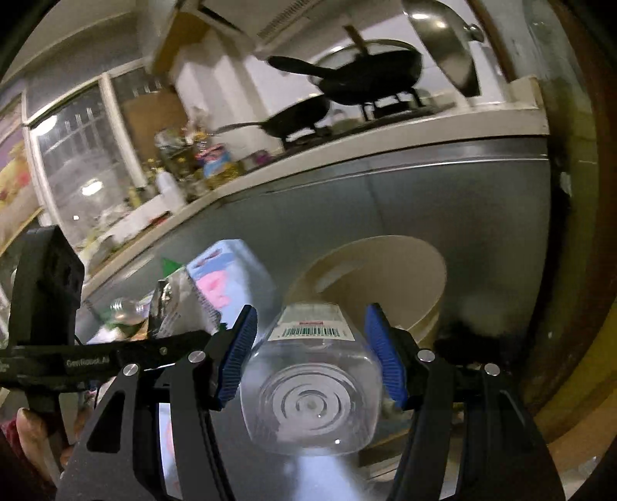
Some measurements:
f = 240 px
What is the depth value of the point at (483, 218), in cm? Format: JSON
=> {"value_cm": 32}
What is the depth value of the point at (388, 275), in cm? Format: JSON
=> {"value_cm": 36}
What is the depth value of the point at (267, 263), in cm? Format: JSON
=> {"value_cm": 104}
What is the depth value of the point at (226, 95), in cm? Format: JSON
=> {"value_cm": 118}
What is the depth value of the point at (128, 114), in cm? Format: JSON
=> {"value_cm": 109}
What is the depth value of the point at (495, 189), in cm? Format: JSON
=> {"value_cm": 28}
